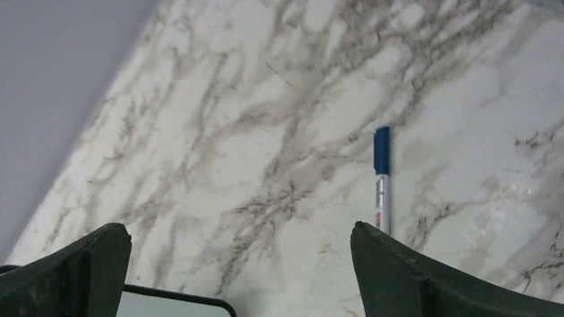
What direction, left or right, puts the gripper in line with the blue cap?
Right

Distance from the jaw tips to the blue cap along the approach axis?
~16.4 cm

